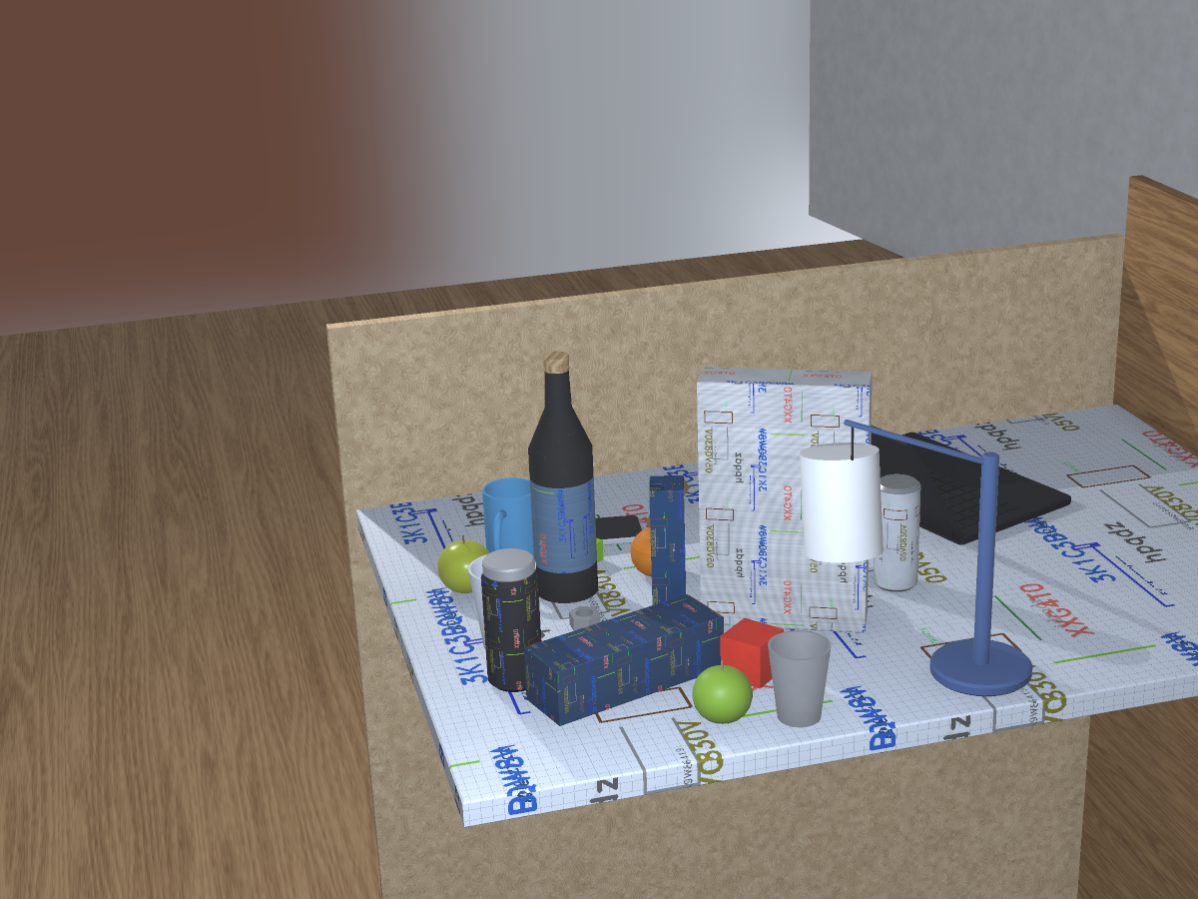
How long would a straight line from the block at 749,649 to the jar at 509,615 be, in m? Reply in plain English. Estimated: 0.26 m.
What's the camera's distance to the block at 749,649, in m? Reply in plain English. I'd say 2.01 m.
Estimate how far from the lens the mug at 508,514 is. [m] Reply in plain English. Around 2.27 m.
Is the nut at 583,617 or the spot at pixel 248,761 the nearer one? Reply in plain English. It's the nut at 583,617.
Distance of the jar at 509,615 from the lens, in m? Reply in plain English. Depth: 1.99 m.
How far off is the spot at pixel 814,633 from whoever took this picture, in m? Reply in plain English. The spot at pixel 814,633 sits about 1.95 m away.
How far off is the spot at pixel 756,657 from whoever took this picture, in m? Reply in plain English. Somewhere near 2.01 m.
